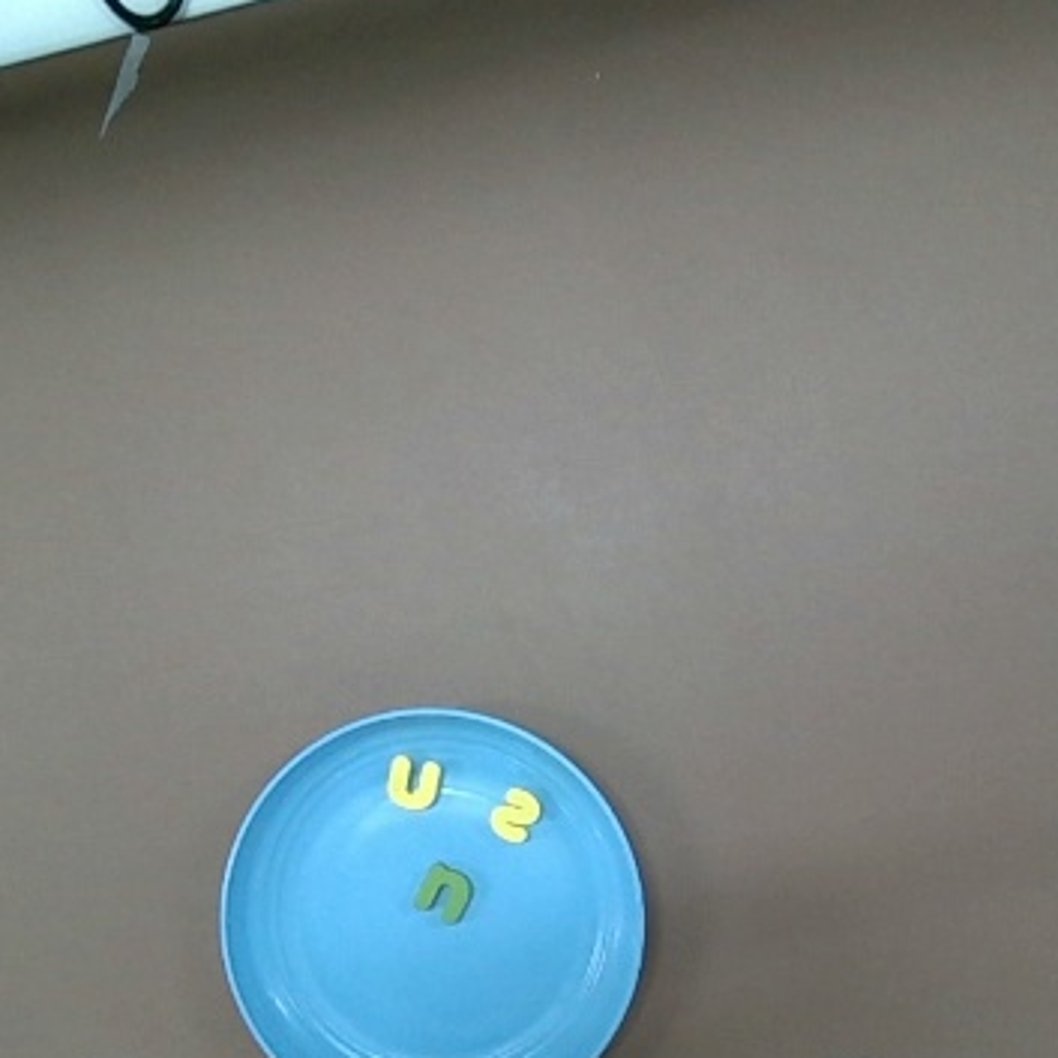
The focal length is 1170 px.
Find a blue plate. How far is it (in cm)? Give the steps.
Position in the image: (436, 903)
Endpoints: (223, 923), (642, 923)
Apparent size = 642 - 223 = 419 px
Physical size ~ 19.8 cm
Distance = focal length * physical size / apparent size = 1170 * 19.8 / 419 = 55.3 cm
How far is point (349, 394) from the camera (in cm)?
56.6
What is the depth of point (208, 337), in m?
0.571
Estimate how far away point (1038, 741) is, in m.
0.546
